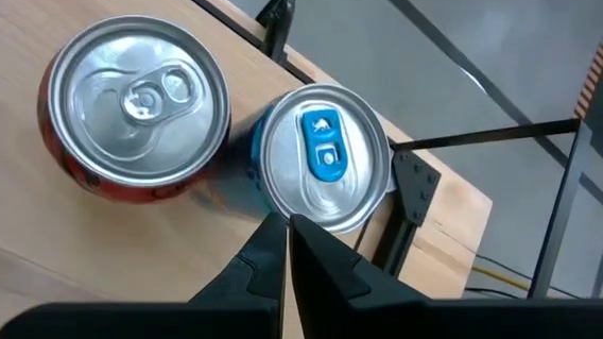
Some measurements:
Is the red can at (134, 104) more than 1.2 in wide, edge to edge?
yes
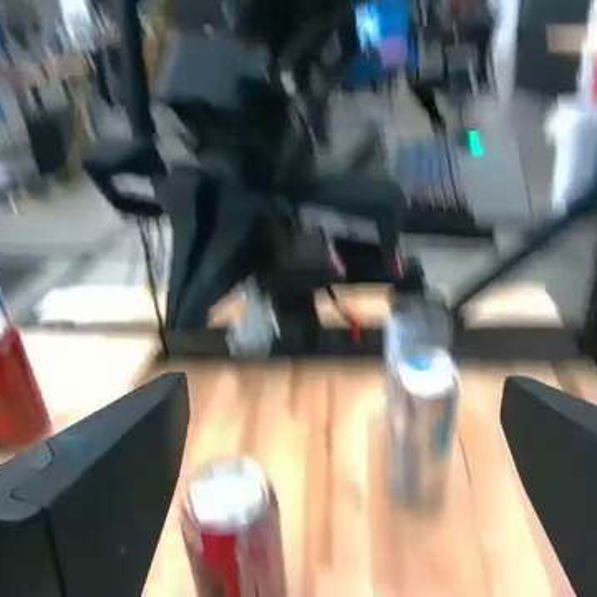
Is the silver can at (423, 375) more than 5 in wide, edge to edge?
no
